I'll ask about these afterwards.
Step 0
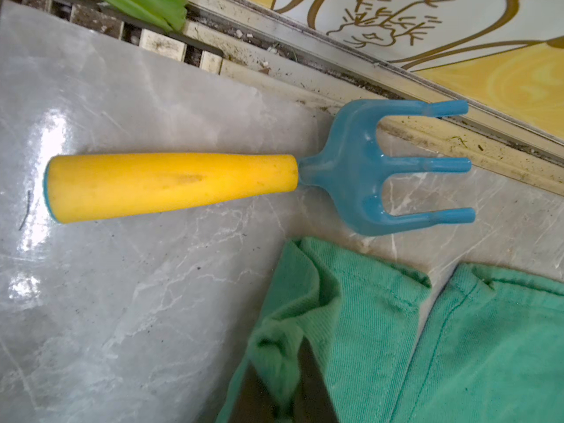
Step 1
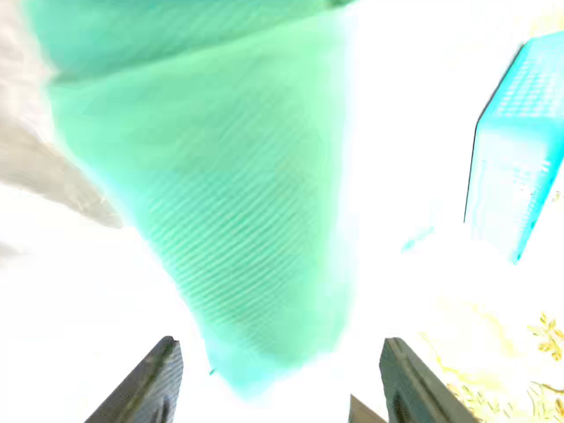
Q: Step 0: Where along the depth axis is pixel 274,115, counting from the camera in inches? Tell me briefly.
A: 5.9 inches or so.
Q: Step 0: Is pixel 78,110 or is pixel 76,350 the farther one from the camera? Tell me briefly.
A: Probably pixel 76,350.
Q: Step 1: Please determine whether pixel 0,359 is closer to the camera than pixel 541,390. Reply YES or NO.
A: YES
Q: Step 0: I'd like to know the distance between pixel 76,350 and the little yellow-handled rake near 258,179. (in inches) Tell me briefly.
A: About 4.5 inches apart.
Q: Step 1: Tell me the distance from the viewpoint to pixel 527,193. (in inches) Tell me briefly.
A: That's 16.5 inches.
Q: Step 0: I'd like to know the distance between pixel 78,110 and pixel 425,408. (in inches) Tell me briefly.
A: Around 10.8 inches, point to point.
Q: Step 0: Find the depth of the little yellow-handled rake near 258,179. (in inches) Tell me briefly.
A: Its depth is about 5.2 inches.
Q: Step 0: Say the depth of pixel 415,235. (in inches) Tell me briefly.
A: It's roughly 7.6 inches from the lens.
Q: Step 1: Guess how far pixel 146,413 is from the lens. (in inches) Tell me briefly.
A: It's 3.0 inches away.
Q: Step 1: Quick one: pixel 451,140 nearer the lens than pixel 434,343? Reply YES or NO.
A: YES
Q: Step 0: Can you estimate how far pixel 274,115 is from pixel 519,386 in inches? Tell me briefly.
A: The distance is about 11.3 inches.
